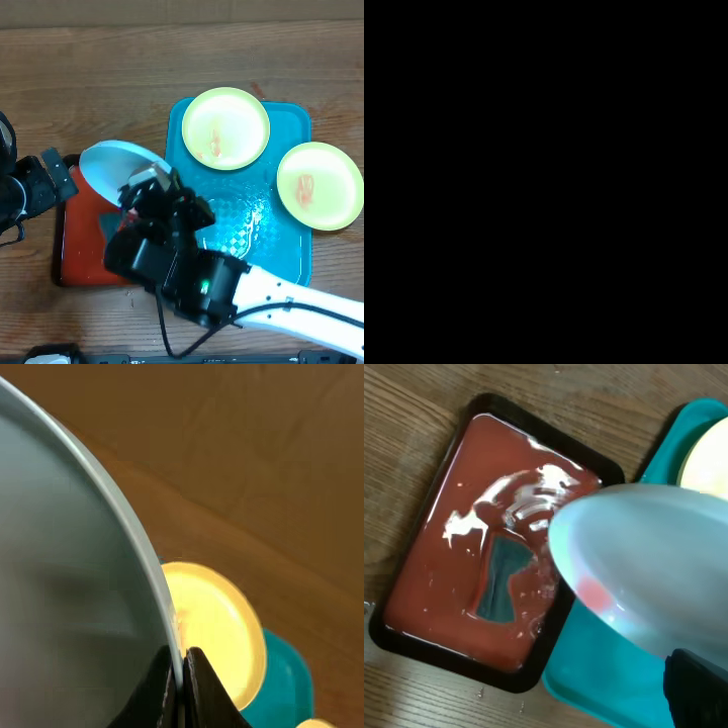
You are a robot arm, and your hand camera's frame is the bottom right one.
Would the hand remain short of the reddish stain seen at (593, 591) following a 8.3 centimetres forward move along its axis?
yep
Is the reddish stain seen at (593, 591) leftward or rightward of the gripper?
right
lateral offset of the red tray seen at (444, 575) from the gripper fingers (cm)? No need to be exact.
left: 7 centimetres
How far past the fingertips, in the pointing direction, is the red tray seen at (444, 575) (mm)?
roughly 231 millimetres
